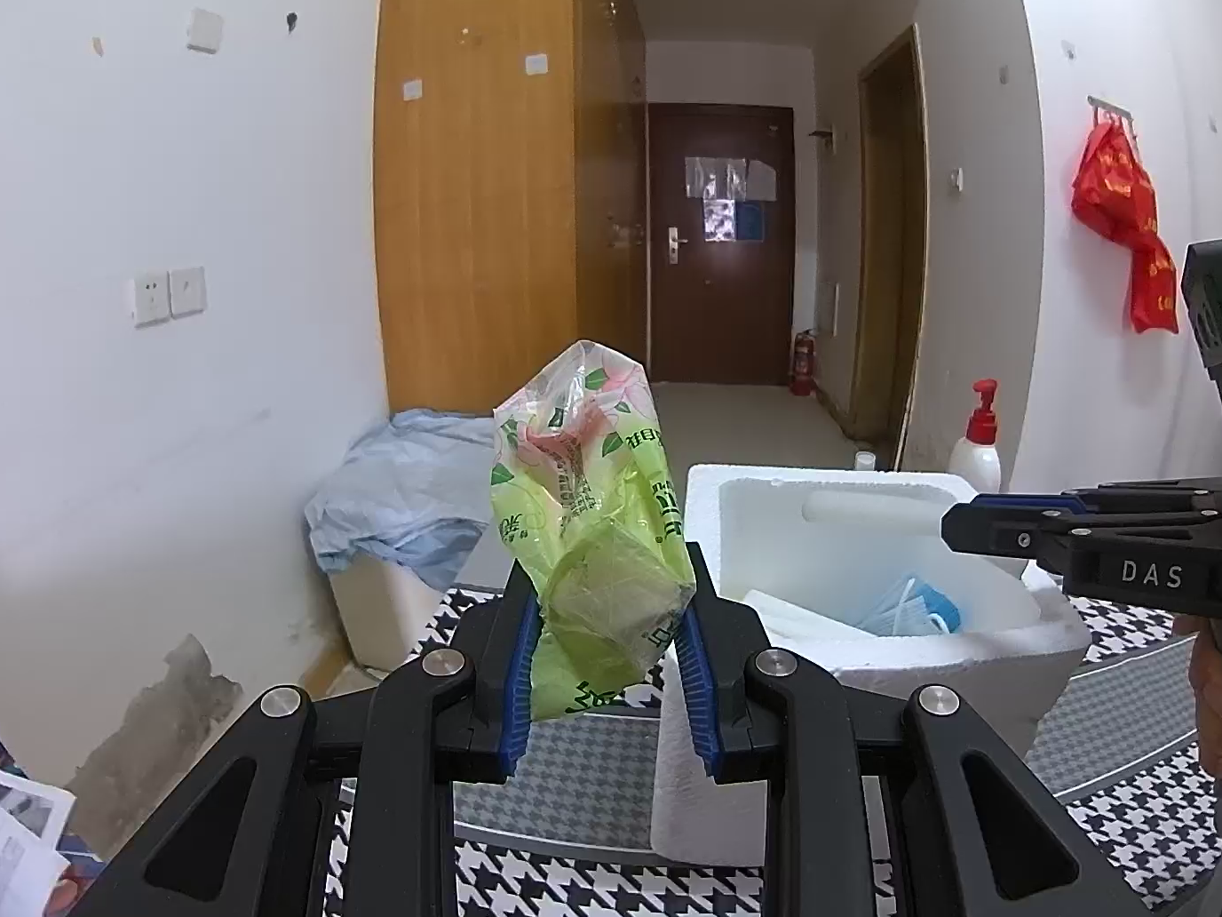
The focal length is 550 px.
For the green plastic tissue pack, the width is 1.4 inches.
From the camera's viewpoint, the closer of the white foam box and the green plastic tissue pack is the green plastic tissue pack.
